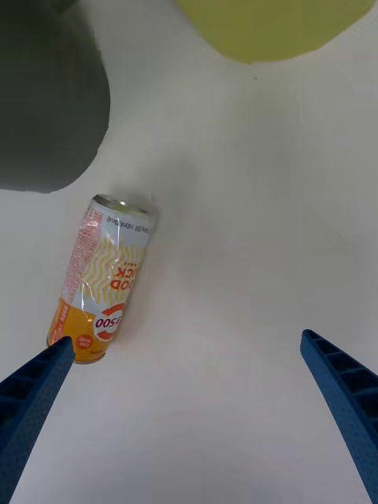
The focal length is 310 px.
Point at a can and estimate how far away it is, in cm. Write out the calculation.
Pixel: (109, 247)
Endpoints: (67, 270), (130, 291)
Size in the image = √((130 − 67)² + (291 − 270)²) = 66 px
Actual size ≈ 5.2 cm
Distance = focal length × actual size / size in the image = 310 × 5.2 / 66 = 24.4 cm
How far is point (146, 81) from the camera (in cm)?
26.8
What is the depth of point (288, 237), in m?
0.222
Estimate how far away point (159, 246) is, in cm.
26.5
